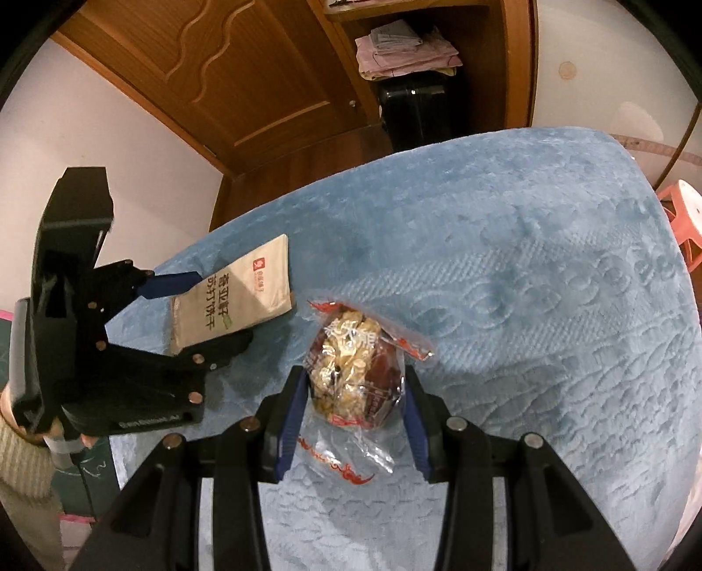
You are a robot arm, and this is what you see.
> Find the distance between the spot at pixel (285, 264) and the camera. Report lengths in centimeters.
Approx. 17.4 centimeters.
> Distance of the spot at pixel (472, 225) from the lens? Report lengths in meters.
Approx. 0.143 meters.
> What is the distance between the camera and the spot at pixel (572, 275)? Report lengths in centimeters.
Approx. 11.4 centimeters.
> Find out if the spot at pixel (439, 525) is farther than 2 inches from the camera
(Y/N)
Y.
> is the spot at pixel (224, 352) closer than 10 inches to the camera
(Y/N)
Y.
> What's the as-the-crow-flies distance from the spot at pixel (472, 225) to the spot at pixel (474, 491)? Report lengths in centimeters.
Approx. 13.8 centimeters.
